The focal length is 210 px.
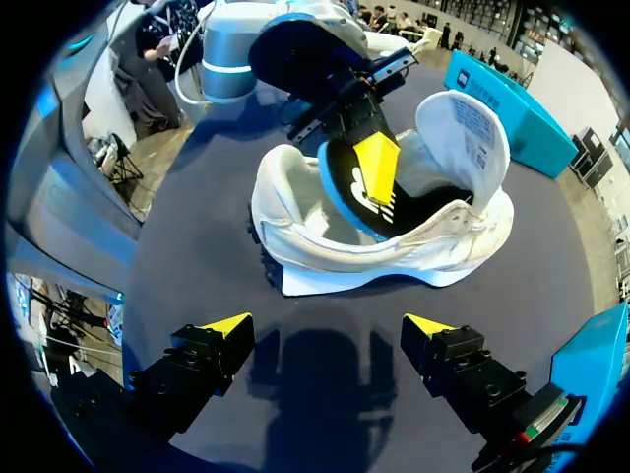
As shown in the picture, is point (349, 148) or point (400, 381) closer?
point (349, 148)

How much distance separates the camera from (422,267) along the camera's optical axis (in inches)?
5.69

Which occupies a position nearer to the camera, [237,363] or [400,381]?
[237,363]

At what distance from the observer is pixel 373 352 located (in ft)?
0.549

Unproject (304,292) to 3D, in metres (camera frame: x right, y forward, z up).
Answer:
(-0.022, 0.182, -0.045)

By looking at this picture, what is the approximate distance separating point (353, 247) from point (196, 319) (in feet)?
0.593

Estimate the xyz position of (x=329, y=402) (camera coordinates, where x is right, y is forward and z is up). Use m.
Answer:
(0.000, 0.147, -0.145)

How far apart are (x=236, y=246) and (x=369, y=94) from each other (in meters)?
0.193

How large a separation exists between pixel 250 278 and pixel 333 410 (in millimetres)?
152

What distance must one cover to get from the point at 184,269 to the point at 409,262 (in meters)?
0.231

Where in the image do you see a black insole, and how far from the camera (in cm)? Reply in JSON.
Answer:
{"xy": [346, 193], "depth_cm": 10.4}

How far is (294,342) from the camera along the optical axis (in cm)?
17.1

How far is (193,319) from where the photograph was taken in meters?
0.174

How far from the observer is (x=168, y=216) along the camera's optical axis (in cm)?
22.6

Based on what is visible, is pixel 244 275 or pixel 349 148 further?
pixel 244 275

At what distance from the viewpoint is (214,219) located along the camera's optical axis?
0.223 m

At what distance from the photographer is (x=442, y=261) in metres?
0.146

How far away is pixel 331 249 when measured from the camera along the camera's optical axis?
0.116 metres
